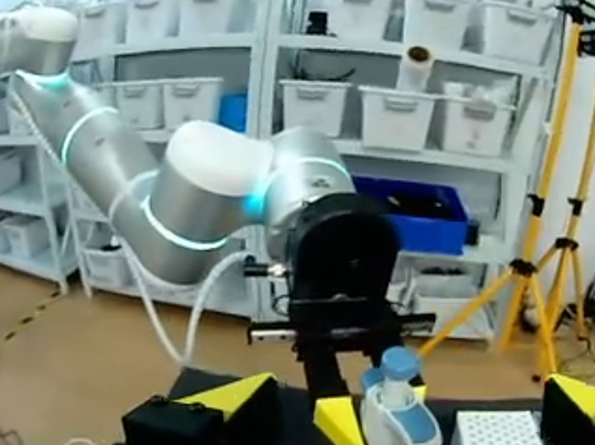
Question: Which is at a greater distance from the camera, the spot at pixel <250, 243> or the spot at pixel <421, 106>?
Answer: The spot at pixel <250, 243> is farther.

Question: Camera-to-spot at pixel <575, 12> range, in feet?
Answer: 3.3 feet from the camera.

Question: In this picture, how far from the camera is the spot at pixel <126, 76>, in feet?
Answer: The depth is 7.3 feet.

